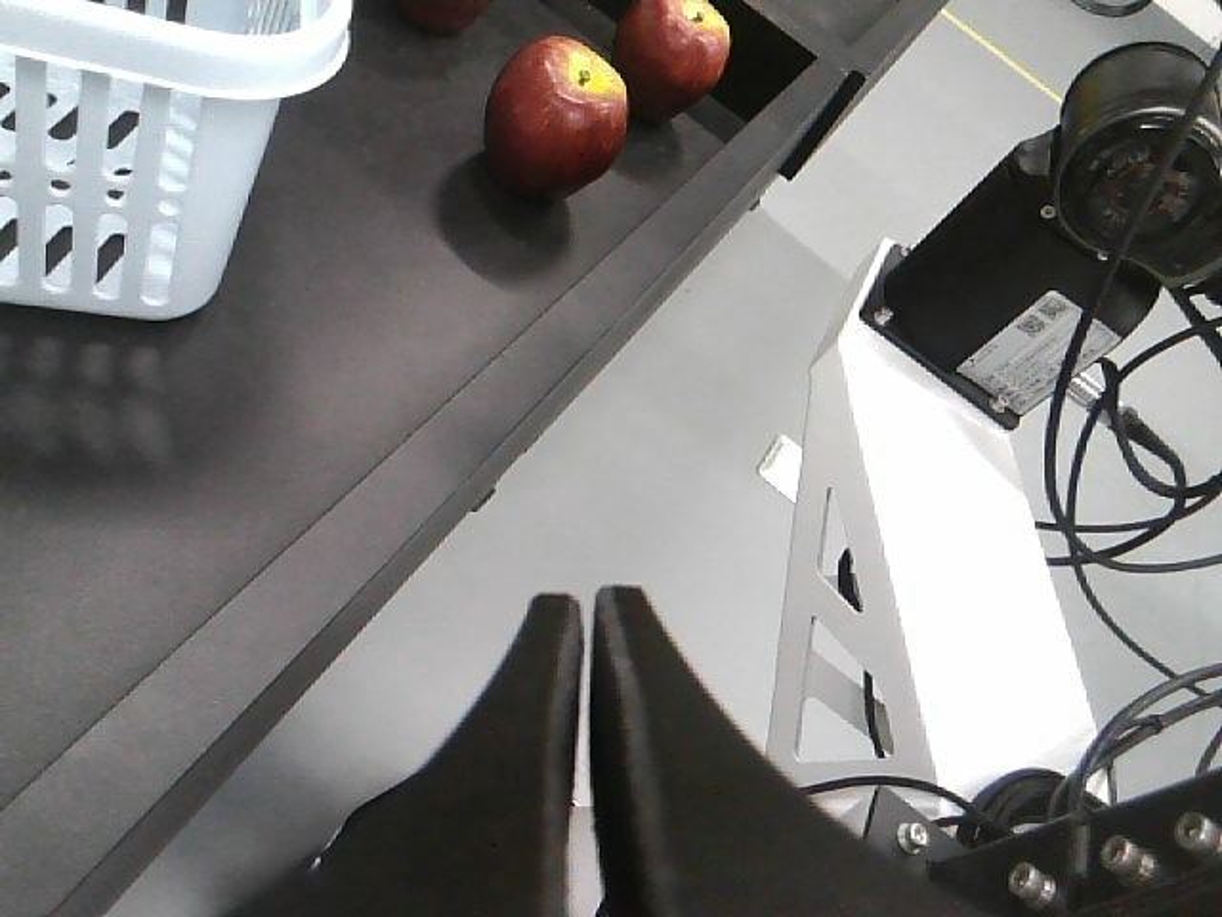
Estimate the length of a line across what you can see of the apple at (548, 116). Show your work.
Physical span ≈ 7.9 cm
Edge pixels: (485, 116), (627, 116)
Span in pixels = 627 - 485 = 142 px
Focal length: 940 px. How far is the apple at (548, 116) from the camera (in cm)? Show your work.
Depth = focal length × physical span / span in pixels = 940 × 7.9 / 142 = 52.3 cm
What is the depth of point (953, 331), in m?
0.448
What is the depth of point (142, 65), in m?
0.262
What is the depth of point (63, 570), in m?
0.312
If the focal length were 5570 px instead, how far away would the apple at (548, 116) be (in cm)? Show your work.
Depth = focal length × physical span / span in pixels = 5570 × 7.9 / 142 = 309.9 cm
